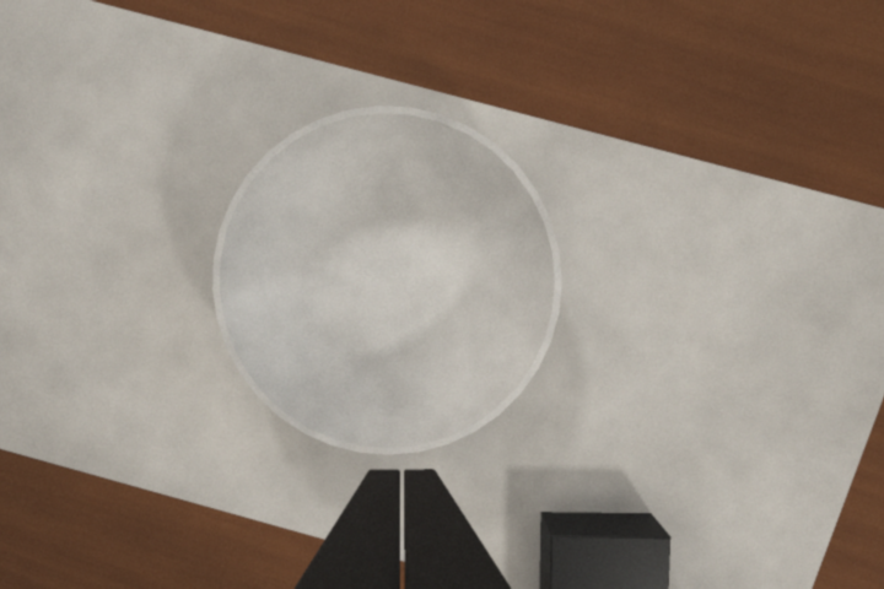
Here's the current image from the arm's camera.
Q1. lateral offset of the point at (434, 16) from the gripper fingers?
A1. Right: 15 mm

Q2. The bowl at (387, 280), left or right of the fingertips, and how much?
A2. Left: 7 mm

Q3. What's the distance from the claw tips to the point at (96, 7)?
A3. Around 272 mm

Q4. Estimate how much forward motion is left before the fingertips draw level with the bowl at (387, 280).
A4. Around 149 mm

